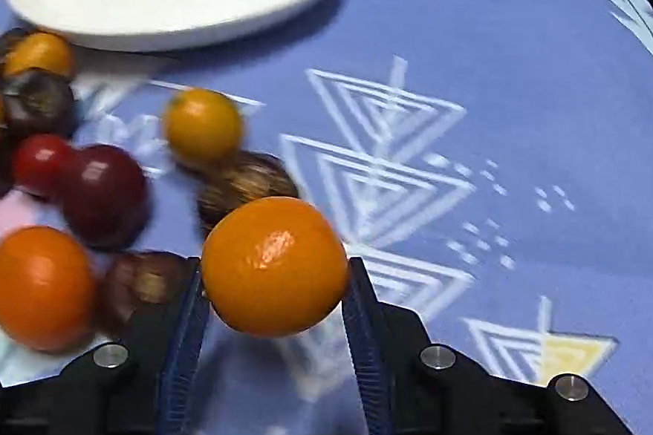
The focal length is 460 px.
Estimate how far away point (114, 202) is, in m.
0.163
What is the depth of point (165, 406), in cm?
6.4
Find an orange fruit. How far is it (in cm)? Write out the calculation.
Location: (273, 266)
Endpoints: (208, 300), (336, 236)
Span in the image = √((336 - 208)² + (300 - 236)²) = 143 px
Physical span ≈ 3.2 cm
Distance from the camera = focal length · physical span / span in the image = 460 · 3.2 / 143 = 10.3 cm
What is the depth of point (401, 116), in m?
0.229
